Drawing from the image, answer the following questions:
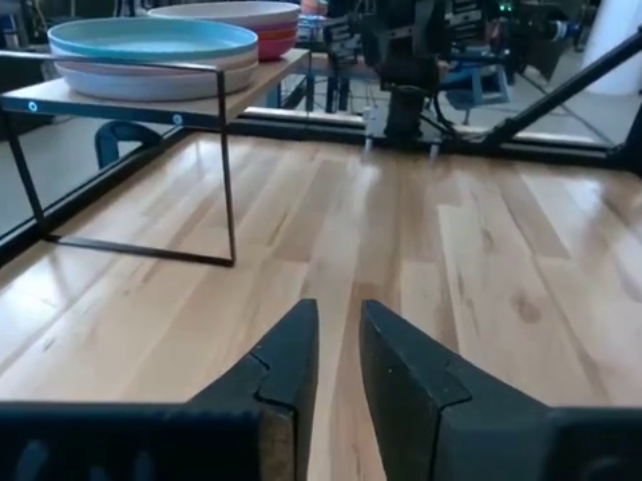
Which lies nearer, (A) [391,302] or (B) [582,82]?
(A) [391,302]

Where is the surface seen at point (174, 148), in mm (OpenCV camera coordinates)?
(-237, -148, 690)

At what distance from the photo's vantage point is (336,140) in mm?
758

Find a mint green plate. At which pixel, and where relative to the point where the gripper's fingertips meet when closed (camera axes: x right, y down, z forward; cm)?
[154, 38], offset (-18.7, -24.0, 35.2)

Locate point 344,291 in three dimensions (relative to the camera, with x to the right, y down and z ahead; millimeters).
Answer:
(20, 46, 390)

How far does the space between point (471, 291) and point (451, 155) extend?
1.266ft

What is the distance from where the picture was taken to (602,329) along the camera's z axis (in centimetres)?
36.5

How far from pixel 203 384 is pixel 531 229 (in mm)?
409

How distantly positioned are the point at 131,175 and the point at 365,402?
1.527ft

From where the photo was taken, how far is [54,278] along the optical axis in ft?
1.246

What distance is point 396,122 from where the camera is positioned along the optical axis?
2.384ft

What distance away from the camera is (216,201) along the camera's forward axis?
0.533 metres

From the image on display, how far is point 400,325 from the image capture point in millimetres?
89

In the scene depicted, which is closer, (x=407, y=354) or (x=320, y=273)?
(x=407, y=354)

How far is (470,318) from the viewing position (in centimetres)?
36.8

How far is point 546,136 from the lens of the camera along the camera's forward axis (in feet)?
2.520

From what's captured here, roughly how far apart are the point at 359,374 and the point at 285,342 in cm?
24.4
